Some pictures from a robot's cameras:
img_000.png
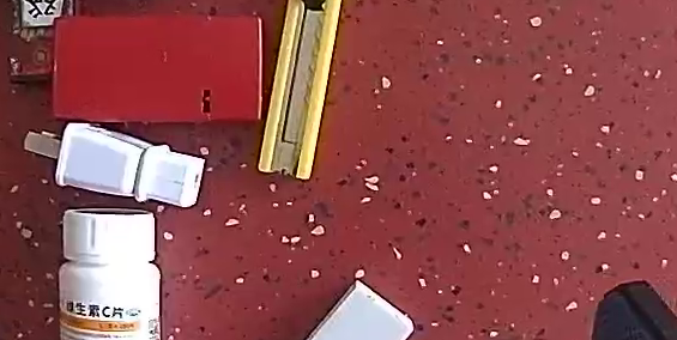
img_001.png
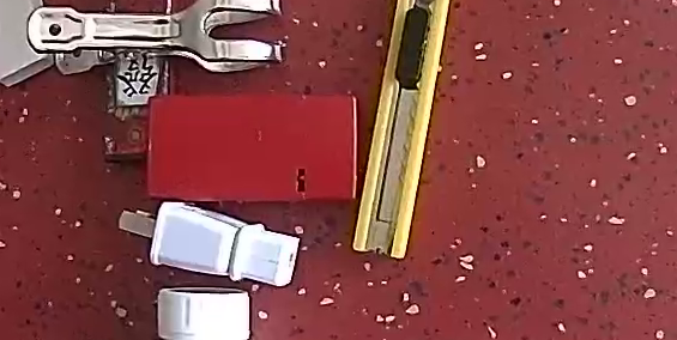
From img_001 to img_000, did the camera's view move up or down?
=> Down.
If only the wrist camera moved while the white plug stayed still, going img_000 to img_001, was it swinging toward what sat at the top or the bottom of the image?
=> The top.
